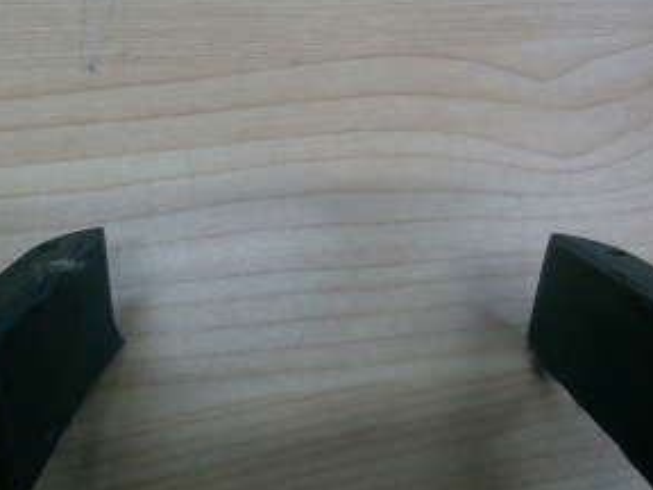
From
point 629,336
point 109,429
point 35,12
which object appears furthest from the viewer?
point 35,12

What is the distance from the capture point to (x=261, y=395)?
3.86 inches

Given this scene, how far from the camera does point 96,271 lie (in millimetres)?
81

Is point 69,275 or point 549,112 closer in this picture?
point 69,275

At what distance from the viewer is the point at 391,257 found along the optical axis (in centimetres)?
11.4

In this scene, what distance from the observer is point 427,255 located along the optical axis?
11.5 cm

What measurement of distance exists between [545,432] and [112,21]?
15.2cm

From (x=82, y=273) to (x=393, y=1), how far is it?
0.407 ft

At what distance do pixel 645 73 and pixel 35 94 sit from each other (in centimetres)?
16.8

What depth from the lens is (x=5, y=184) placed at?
0.370 feet

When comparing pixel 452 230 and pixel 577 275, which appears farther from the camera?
pixel 452 230

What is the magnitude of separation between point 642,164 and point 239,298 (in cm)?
10.6

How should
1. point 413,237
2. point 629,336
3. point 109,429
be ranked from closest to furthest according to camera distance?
point 629,336 → point 109,429 → point 413,237

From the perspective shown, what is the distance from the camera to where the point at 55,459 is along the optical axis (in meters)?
0.09

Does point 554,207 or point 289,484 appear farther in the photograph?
point 554,207

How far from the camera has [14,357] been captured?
0.06 metres

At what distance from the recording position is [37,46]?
5.22 inches

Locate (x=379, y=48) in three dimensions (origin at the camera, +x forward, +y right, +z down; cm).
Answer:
(14.2, 1.5, -5.6)

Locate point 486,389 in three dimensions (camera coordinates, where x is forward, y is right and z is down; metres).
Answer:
(0.103, 0.032, 0.029)

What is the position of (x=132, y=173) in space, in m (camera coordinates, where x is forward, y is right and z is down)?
(0.118, -0.048, -0.018)

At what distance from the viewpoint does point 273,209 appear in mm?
117

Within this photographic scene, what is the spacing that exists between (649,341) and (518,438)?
0.130 ft

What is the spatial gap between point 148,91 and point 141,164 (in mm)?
24
